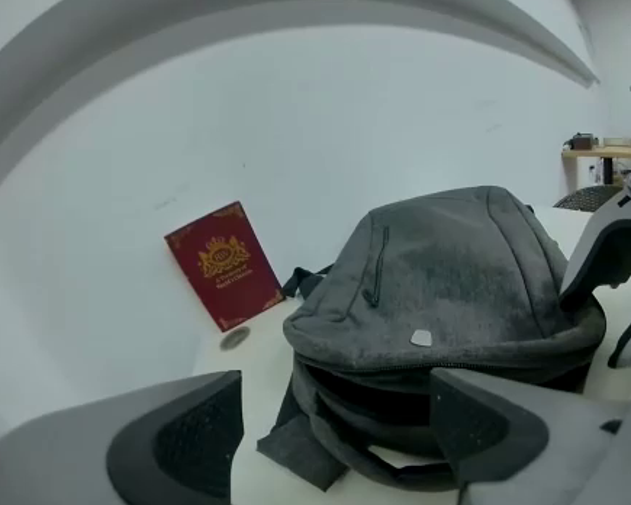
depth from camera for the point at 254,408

25.1 cm

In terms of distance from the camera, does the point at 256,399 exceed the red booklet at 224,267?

No

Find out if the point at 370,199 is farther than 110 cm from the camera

No

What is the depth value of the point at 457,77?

53.3 cm

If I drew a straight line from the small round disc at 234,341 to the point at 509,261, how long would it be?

45.6 cm

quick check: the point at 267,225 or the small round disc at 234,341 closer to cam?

The small round disc at 234,341

